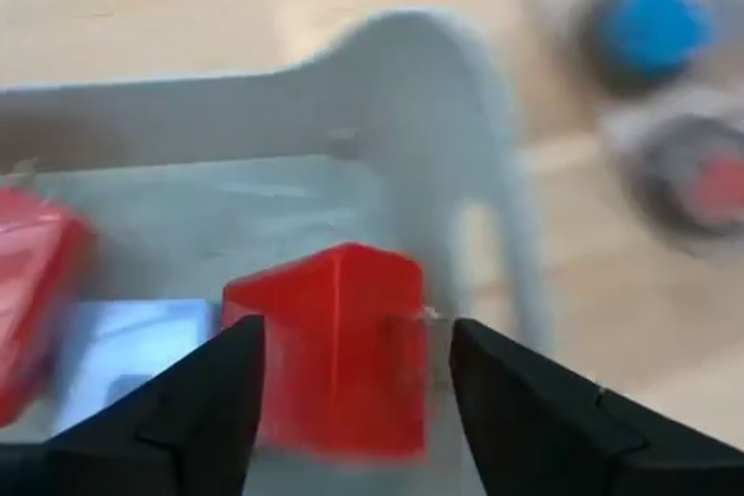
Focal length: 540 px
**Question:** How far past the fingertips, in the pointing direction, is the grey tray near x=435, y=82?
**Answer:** Approx. 44 mm

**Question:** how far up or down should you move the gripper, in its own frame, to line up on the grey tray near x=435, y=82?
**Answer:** Up 48 mm

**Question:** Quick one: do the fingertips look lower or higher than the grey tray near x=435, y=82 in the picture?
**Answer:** Lower

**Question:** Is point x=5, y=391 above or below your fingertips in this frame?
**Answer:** Below

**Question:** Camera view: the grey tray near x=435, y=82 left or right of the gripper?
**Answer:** Right

